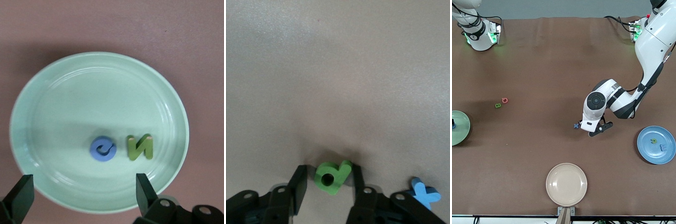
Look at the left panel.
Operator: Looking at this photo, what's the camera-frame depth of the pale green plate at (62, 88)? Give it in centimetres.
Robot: 21.5 centimetres or so.
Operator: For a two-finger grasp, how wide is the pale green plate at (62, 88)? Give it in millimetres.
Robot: My estimate is 195 millimetres.
